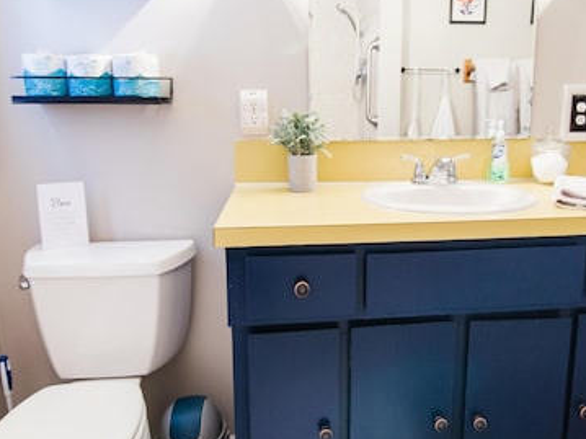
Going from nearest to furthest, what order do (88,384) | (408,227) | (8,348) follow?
1. (408,227)
2. (88,384)
3. (8,348)

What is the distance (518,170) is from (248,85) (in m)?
0.90

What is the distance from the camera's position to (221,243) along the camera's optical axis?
3.39ft

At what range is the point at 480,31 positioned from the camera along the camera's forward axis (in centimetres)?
145

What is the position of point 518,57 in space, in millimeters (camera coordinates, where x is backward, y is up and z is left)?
(-1472, 505, -705)

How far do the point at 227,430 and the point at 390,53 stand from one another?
1289 millimetres

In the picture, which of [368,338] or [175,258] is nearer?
[368,338]

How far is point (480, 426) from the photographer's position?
121cm

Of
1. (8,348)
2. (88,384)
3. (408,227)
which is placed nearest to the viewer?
(408,227)

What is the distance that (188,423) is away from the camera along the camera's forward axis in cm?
147

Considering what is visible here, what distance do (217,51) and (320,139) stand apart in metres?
0.40

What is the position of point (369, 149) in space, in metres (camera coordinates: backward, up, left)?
(-1.52, 0.22, -0.24)

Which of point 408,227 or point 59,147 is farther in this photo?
point 59,147

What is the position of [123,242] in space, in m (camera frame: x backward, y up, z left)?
(-1.53, -0.06, 0.50)

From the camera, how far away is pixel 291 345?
3.75 ft

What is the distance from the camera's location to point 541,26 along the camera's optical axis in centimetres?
147

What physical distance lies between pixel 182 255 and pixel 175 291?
10cm

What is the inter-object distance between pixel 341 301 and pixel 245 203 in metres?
0.37

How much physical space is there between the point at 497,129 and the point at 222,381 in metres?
1.19

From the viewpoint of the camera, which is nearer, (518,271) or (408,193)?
(518,271)

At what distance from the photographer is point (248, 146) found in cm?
150

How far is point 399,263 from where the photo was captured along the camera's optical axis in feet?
3.57

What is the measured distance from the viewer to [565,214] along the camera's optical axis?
1099 mm
